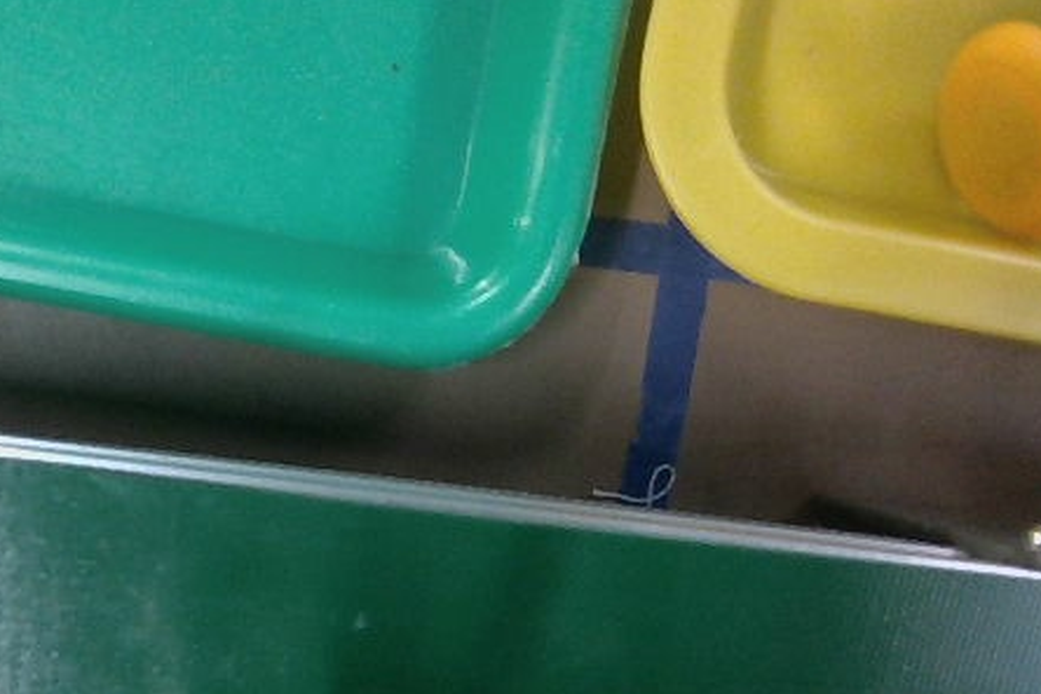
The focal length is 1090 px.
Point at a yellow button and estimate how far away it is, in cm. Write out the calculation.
Pixel: (1023, 109)
Endpoints: (1023, 24), (1023, 237)
Size in the image = 237 − 24 = 213 px
Real size ≈ 3.6 cm
Distance = focal length × real size ÷ size in the image = 1090 × 3.6 ÷ 213 = 18.4 cm
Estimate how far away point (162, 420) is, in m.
0.221
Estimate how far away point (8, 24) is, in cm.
20.8
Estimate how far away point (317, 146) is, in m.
0.211
